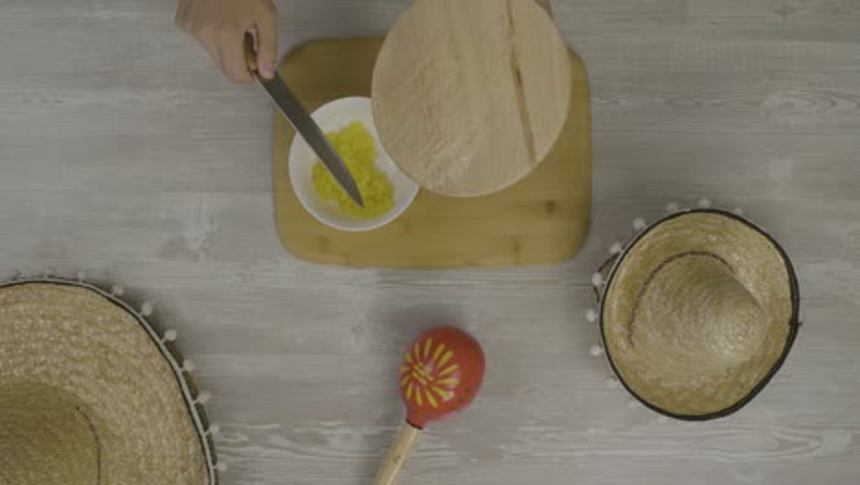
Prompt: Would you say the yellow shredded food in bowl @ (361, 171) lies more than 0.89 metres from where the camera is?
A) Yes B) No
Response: A

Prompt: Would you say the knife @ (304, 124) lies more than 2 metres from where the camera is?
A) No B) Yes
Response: A

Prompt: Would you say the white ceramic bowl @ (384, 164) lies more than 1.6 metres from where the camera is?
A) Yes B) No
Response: B

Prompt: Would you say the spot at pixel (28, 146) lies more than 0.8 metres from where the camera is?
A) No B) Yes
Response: B

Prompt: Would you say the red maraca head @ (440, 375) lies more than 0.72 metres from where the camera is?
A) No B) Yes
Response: B

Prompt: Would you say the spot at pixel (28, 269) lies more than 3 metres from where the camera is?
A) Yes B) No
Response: B

